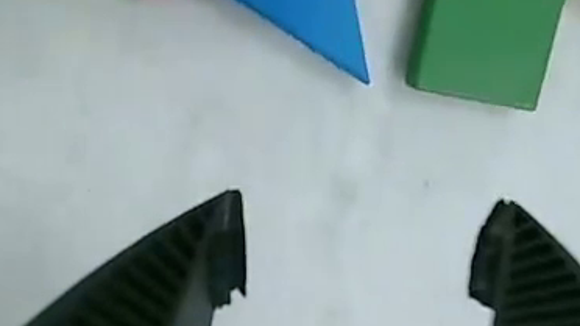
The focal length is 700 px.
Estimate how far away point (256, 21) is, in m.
0.19
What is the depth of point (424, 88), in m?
0.19
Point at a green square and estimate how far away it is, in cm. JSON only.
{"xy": [488, 25], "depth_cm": 19.3}
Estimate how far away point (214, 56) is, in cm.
18.6
